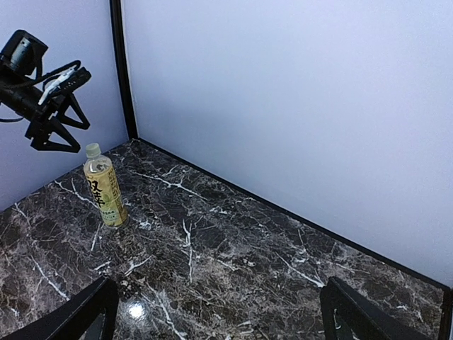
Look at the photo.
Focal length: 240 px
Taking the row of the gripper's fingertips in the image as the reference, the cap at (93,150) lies above it.
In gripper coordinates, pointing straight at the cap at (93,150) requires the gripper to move down.
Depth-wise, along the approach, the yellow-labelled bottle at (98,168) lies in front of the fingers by 33.5 centimeters.
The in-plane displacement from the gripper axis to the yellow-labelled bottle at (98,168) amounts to 24.2 centimeters left and 9.8 centimeters down.
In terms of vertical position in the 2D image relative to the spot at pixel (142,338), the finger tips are further up.
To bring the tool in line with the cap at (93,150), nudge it left.
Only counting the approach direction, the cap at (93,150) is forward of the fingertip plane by 33.7 centimeters.
